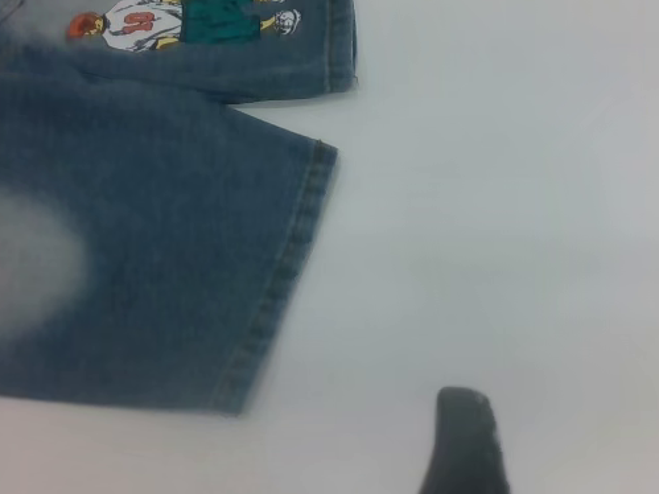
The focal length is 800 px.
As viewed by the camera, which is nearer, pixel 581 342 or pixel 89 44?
pixel 581 342

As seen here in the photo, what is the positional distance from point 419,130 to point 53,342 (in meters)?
0.259

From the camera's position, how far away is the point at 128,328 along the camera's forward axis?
1.523 ft

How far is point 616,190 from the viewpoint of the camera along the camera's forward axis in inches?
19.33

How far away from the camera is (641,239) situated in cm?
47.2

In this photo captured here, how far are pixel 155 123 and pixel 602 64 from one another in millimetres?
306

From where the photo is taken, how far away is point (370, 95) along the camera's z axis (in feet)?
1.790

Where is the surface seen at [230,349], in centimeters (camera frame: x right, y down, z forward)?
(-5.5, 5.7, 45.3)

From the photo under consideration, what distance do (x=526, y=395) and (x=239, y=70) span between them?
0.295m

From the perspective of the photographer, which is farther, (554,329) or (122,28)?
(122,28)

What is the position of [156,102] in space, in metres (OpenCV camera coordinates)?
(-0.117, -0.099, 0.550)

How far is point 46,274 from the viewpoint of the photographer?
0.488 meters

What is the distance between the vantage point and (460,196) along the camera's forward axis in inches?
19.58

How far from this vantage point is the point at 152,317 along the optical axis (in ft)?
1.530

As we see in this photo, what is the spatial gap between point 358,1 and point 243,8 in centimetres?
8.5

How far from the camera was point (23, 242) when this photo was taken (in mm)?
501

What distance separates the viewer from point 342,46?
56.6 centimetres

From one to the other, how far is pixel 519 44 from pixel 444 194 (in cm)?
13.9

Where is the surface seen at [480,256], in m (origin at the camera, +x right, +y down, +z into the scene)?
(0.089, 0.006, 0.475)

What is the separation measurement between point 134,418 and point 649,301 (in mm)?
292
